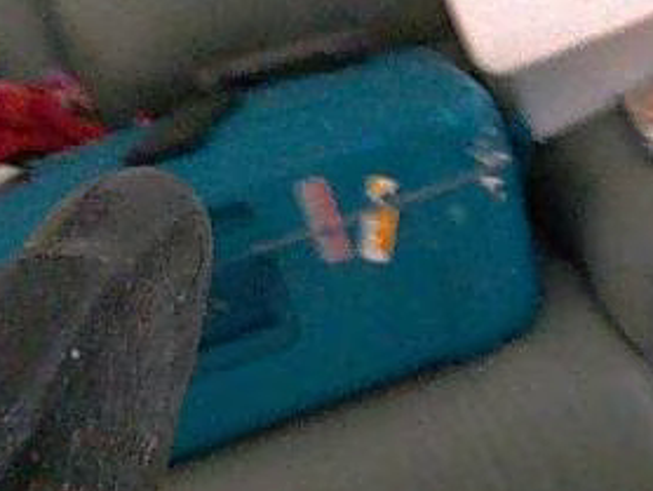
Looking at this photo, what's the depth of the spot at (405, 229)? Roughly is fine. 837 mm
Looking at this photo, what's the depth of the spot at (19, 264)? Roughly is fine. 81 mm
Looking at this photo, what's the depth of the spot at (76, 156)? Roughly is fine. 1064 mm
